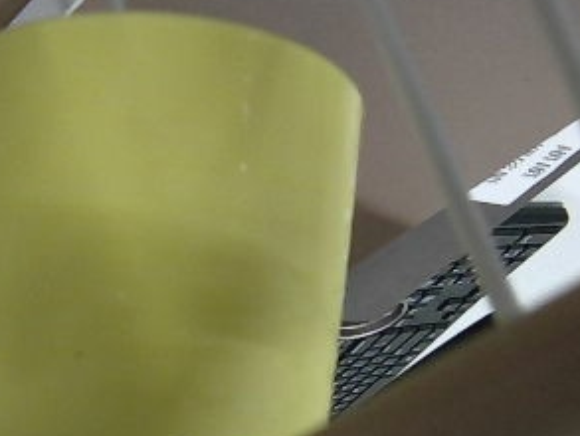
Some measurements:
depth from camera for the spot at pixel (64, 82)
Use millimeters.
about 135 millimetres
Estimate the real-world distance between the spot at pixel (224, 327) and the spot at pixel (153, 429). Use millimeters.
about 17 millimetres
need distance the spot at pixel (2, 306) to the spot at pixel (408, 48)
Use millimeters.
about 210 millimetres
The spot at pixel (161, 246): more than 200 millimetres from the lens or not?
no
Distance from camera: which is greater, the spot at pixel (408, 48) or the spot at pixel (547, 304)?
the spot at pixel (408, 48)
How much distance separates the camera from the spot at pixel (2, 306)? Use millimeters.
about 132 millimetres
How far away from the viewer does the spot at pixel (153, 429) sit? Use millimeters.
about 123 millimetres
